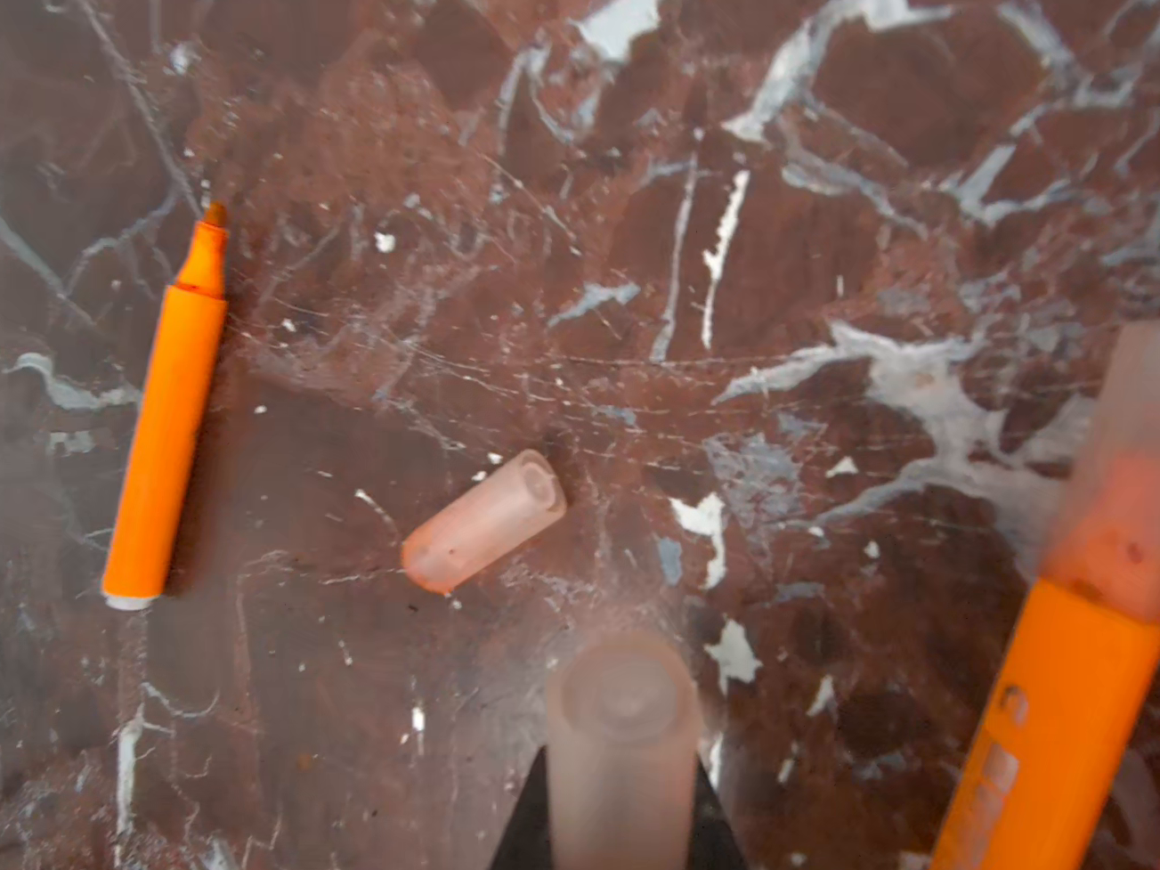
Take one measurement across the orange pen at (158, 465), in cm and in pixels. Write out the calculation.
Physical size ≈ 12.2 cm
Opposite edges: (127, 609), (216, 203)
Size in the image = √((216 − 127)² + (609 − 203)²) = 416 px
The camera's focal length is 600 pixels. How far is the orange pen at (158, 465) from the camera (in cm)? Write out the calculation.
Distance = focal length × physical size ÷ size in the image = 600 × 12.2 ÷ 416 = 17.6 cm
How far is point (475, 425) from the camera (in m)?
0.143
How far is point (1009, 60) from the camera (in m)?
0.096
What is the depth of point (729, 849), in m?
0.071
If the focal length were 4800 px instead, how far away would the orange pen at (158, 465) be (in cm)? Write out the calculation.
Distance = focal length × physical size ÷ size in the image = 4800 × 12.2 ÷ 416 = 140.8 cm
